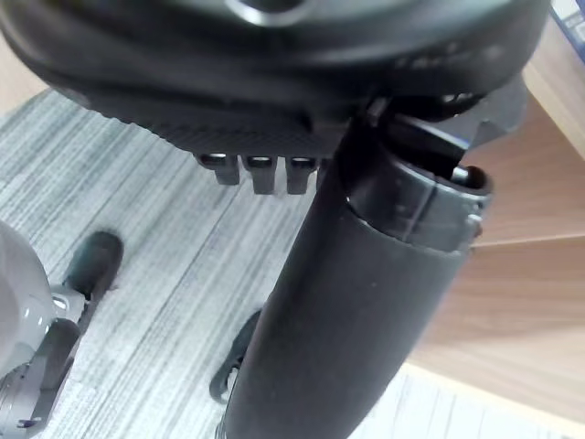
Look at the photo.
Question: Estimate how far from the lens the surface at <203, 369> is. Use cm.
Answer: Looks like 52.9 cm.

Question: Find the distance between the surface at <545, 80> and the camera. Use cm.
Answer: Looks like 29.2 cm.

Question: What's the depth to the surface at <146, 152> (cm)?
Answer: Roughly 53.8 cm.

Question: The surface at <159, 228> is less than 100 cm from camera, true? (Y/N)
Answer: Y

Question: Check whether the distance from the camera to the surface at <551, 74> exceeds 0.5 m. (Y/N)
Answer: N

